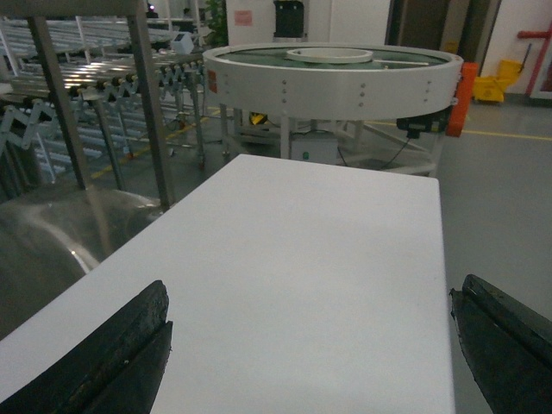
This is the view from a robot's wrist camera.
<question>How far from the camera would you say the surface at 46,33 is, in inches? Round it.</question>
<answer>Its depth is about 44 in.</answer>
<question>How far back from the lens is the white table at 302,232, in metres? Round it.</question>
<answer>0.60 m from the camera.</answer>
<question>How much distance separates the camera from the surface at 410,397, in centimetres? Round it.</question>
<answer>The depth is 34 cm.</answer>
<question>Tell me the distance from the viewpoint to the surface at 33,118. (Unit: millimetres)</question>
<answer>Roughly 1387 mm from the viewpoint.</answer>
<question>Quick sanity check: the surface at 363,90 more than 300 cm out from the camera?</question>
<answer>no</answer>
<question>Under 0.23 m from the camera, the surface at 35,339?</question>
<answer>no</answer>
